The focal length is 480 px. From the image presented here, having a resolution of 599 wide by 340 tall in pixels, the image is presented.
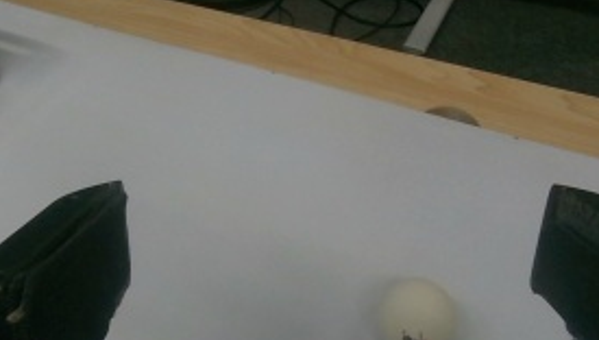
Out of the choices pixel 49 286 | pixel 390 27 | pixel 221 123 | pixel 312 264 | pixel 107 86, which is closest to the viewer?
pixel 49 286

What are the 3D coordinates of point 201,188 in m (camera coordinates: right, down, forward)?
(-0.069, 0.013, 0.330)

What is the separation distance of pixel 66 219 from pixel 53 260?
0.033 ft

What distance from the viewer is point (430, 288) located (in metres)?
0.240

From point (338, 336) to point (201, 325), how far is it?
78 mm

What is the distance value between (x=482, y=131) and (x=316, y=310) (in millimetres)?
195

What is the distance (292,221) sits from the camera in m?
0.312

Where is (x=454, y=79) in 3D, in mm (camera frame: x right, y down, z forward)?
(141, -82, 439)

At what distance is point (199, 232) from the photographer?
30.6 centimetres

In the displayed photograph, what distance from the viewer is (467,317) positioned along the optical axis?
0.269 m

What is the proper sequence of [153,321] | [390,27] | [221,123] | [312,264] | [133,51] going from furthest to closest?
[390,27], [133,51], [221,123], [312,264], [153,321]

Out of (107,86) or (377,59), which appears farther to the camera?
(377,59)

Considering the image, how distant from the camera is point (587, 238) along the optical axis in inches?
3.06

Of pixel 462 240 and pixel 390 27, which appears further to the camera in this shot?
pixel 390 27

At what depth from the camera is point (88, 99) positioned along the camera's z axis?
0.394 meters

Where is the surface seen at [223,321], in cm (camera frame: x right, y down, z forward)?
(-4.4, 8.6, 26.6)

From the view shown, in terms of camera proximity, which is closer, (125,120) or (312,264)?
(312,264)

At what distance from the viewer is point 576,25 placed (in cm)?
160.8

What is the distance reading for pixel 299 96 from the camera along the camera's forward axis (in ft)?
1.294

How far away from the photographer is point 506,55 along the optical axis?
4.915ft

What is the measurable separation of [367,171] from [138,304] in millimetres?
176

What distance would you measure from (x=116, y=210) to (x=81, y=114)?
33.8 centimetres

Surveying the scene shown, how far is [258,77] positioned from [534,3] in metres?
1.627
